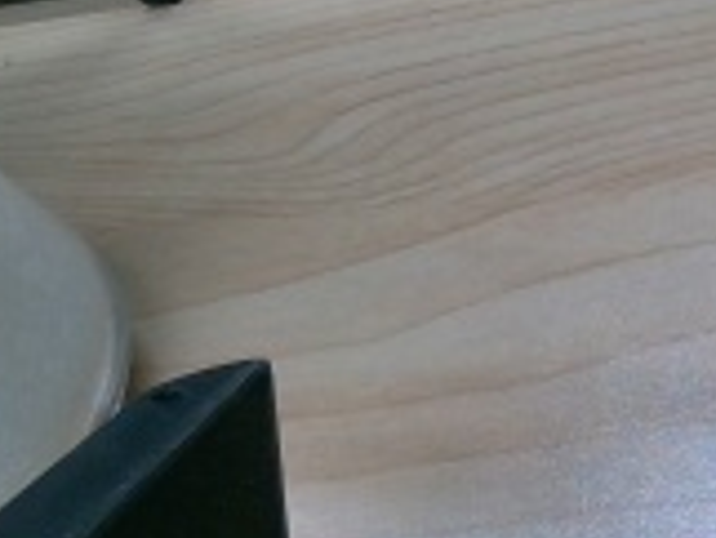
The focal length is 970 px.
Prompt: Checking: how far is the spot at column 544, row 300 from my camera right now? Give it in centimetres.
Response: 18.6 cm

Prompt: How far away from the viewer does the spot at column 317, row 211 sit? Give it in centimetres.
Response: 22.9 cm

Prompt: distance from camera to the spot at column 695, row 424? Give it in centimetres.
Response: 15.6 cm

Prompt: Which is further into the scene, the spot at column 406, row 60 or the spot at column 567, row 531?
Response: The spot at column 406, row 60

